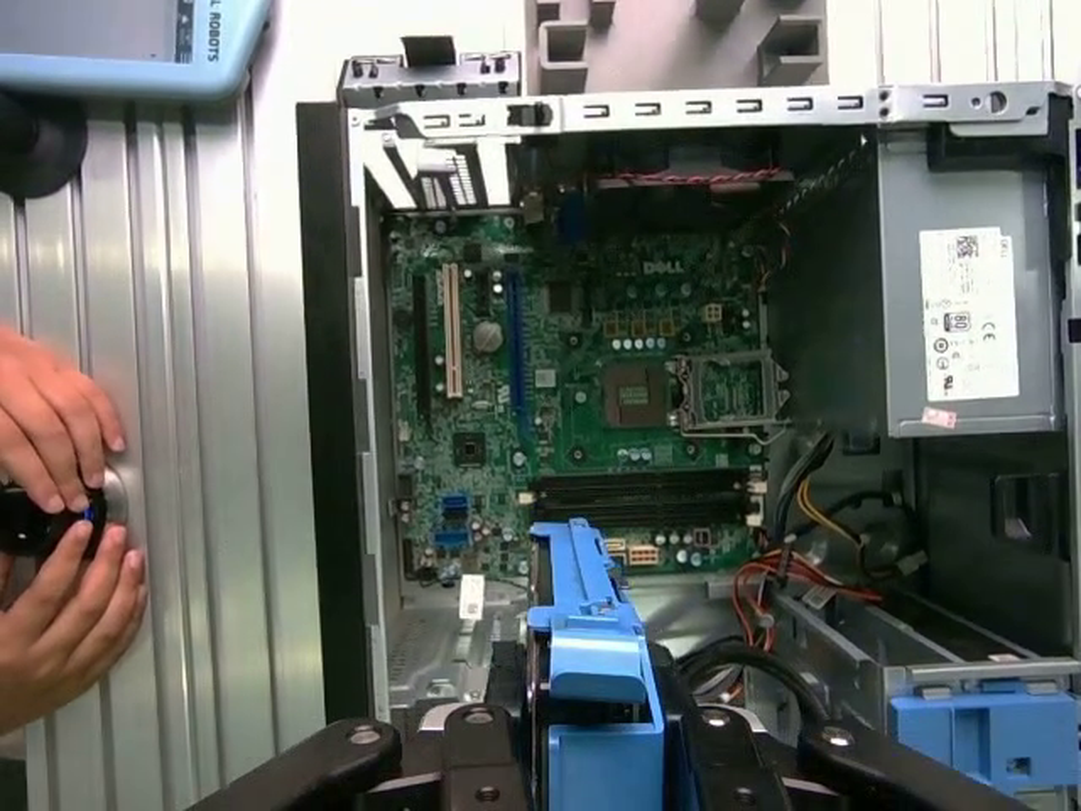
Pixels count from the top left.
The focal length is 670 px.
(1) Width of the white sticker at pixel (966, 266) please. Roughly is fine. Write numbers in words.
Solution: four centimetres
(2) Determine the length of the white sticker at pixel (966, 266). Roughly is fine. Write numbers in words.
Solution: eight centimetres
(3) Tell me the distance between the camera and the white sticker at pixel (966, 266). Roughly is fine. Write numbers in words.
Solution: thirty centimetres
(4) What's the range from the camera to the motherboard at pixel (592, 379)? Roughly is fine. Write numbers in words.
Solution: forty-four centimetres
